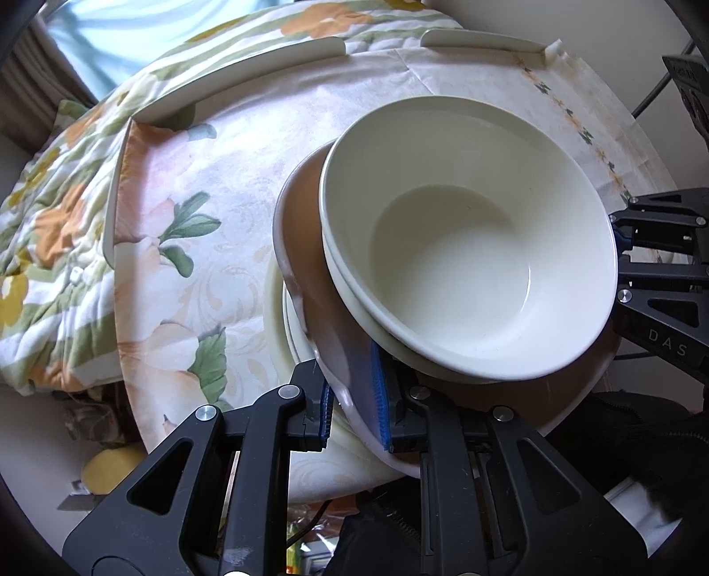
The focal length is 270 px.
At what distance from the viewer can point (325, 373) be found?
0.085m

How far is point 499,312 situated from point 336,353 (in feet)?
0.232

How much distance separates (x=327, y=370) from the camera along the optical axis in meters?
0.085

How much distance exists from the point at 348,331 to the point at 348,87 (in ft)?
0.775

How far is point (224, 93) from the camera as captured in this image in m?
0.215

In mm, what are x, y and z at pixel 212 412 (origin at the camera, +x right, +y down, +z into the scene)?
(-42, 41, 64)

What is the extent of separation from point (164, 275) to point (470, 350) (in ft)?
0.664

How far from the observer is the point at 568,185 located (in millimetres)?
86

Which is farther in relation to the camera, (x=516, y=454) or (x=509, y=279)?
(x=509, y=279)

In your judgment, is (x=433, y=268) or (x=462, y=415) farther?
(x=433, y=268)

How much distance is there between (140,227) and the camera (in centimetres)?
17.7

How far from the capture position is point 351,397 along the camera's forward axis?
3.19 inches

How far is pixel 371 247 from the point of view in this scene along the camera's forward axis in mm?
114

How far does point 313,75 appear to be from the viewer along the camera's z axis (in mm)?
221

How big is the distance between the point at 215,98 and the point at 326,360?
0.927 feet

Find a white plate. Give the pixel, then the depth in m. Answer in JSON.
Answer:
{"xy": [277, 310], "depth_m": 0.155}

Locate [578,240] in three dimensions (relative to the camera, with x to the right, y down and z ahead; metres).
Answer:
(0.094, -0.013, 0.085)
